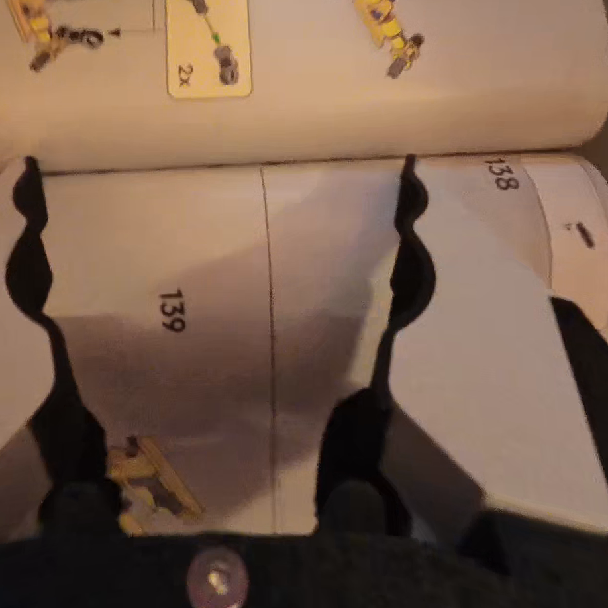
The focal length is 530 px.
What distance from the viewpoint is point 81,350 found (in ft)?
0.48

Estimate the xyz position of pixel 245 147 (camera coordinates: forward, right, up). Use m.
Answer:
(0.143, -0.017, 0.044)

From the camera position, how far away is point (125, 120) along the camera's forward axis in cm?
13.1

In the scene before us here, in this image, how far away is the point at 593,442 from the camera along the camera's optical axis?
75 mm

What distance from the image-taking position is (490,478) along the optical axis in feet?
0.23

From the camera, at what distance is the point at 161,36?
130 mm

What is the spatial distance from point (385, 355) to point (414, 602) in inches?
1.29

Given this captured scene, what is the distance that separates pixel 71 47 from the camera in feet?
0.41

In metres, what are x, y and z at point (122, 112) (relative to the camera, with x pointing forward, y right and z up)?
(0.131, -0.049, 0.052)

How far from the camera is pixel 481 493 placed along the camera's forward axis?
0.07 metres

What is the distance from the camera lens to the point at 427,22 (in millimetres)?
141

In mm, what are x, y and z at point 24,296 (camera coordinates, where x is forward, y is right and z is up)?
(89, -50, 2)

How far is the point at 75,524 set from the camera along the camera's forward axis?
59 millimetres
